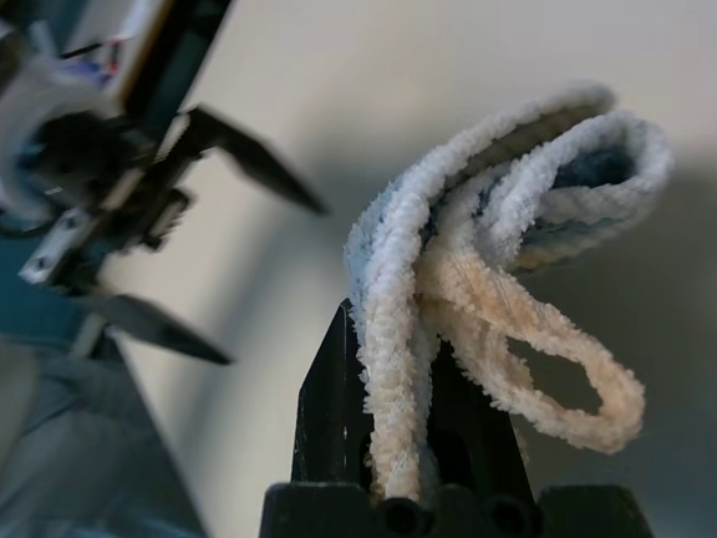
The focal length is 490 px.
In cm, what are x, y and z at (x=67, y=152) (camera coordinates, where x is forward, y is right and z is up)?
(19.3, -11.7, 4.7)

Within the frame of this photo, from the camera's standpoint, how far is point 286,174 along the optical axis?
20.4 cm

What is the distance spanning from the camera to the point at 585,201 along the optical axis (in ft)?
0.313

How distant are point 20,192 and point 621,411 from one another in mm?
218

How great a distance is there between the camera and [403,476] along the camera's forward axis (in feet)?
0.231

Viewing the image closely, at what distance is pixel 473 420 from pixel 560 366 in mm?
99

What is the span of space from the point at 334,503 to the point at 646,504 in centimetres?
12.5

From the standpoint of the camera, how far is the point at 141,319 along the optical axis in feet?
0.600

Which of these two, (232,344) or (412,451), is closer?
(412,451)

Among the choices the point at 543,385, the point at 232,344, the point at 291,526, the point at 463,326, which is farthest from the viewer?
the point at 232,344

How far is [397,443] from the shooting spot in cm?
7.3

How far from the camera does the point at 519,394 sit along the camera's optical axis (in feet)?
0.272

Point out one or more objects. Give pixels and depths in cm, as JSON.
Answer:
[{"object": "rag", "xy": [481, 274], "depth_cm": 8.3}]

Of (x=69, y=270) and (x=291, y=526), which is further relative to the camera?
(x=69, y=270)

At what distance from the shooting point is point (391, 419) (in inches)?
2.95

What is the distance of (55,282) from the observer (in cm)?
19.2

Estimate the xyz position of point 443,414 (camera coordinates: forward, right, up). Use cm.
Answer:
(8.2, 1.4, -2.4)
